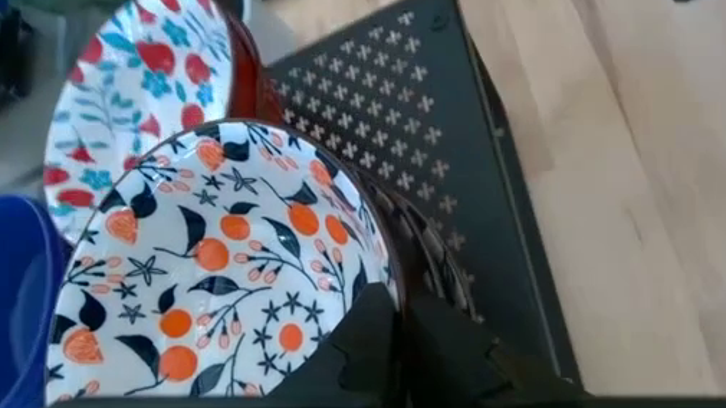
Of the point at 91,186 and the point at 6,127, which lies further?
the point at 6,127

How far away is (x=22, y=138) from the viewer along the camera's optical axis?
5.964ft

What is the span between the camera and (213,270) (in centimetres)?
16.5

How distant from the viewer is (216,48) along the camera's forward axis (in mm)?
211

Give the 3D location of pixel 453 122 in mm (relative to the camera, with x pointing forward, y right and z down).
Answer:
(196, 38, -34)

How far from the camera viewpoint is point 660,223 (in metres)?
0.271

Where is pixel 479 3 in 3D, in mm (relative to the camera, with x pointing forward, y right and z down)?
(367, 90, -154)

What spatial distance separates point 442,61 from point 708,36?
0.196 m

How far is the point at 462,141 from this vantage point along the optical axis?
7.55 inches

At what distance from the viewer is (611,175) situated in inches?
11.43

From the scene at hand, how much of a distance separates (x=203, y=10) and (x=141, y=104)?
0.064 meters

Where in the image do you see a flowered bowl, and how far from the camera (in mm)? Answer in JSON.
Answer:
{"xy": [217, 257], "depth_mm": 164}

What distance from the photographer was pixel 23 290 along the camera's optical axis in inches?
11.04

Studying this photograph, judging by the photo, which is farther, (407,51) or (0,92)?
(0,92)

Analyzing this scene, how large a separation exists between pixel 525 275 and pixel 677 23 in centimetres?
23.4

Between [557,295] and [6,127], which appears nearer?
[557,295]

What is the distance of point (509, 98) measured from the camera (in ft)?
1.098

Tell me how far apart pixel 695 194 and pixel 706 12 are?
116 mm
